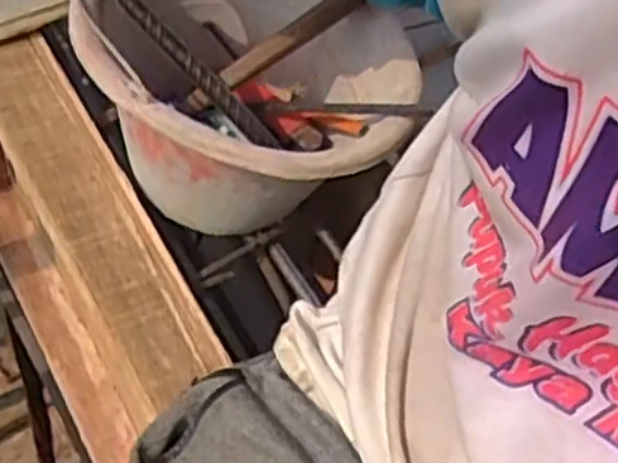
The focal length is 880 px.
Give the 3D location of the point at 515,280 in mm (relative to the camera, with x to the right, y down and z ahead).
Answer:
(76, 18, 340)

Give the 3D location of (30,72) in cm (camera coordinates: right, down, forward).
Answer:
(-24.9, -14.2, 76.6)

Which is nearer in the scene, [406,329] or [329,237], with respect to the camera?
[406,329]

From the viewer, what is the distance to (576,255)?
306 mm

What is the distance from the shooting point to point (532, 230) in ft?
1.100

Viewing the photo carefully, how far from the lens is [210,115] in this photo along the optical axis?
71.3cm

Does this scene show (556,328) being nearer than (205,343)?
Yes

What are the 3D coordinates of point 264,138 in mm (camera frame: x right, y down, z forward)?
(-36, -75, 707)

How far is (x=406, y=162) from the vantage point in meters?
0.484

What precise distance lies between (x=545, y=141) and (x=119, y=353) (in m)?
0.413

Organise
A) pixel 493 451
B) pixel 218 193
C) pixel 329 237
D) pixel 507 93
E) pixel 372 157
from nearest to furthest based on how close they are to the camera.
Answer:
pixel 507 93, pixel 493 451, pixel 372 157, pixel 218 193, pixel 329 237

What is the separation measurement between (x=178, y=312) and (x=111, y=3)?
0.787 ft

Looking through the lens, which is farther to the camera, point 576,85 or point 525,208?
point 525,208

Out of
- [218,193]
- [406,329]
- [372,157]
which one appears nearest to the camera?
[406,329]

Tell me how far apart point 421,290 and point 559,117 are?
0.154 meters

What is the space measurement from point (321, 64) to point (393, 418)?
0.393 m

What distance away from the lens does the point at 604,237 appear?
0.293 m

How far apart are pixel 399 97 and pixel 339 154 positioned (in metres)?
0.089

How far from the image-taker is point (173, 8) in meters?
0.748

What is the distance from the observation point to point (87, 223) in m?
0.692

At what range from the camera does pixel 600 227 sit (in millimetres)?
291

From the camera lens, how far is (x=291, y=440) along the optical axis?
0.495 m

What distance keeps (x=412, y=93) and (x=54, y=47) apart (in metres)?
0.358
